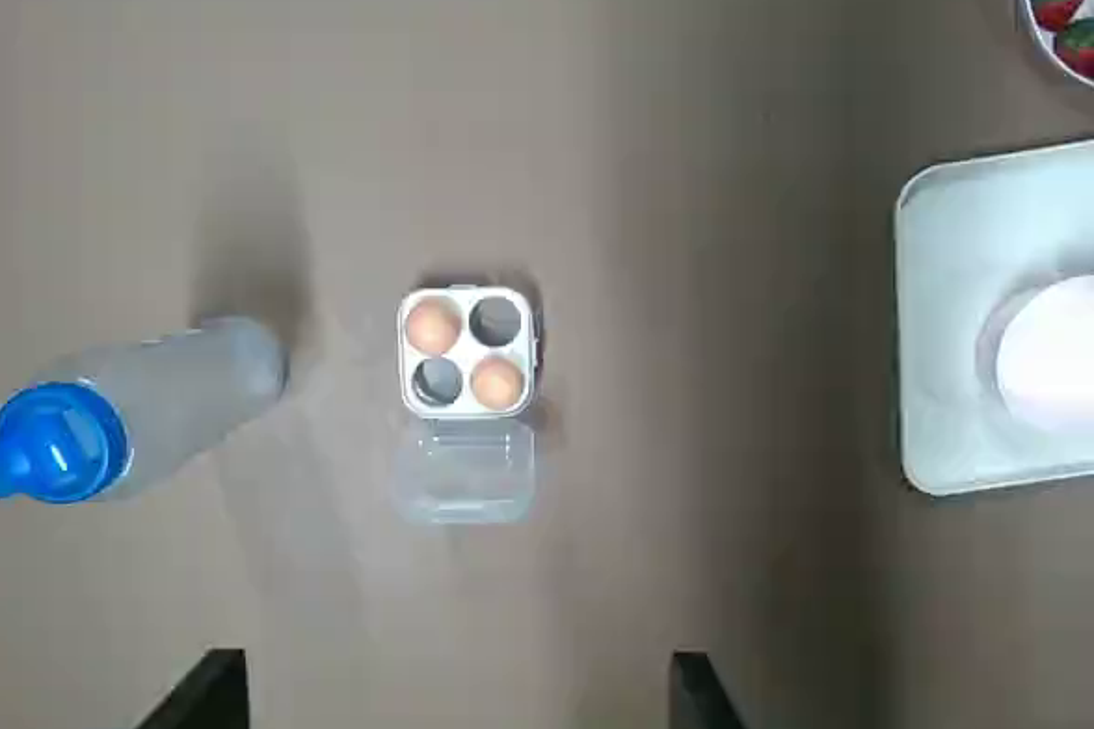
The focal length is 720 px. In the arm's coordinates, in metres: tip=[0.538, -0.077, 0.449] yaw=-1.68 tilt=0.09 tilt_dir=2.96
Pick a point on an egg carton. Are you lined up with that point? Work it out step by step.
Egg carton: at (467, 354)
Going straight down, the gripper lands at: (502, 382)
Error right in the image ≈ -0.027 m
Error up in the image ≈ 0.020 m
Image right, in the arm's axes = (cos(yaw), sin(yaw)) = (cos(-1.68), sin(-1.68)) = (-0.109, -0.994)
Image up, in the arm's axes = (-sin(yaw), cos(yaw)) = (0.994, -0.109)
Move = error right · image right + error up · image up = -0.027 · (-0.109, -0.994) + 0.020 · (0.994, -0.109) = (0.023, 0.025) m
Target = tip + move = (0.538, -0.077) + (0.023, 0.025) = (0.561, -0.052) m
Distance to move = √(0.023² + 0.025²) = 0.034 m
Lined up (within 0.02 m)? 0.034 ≥ 0.02, so no
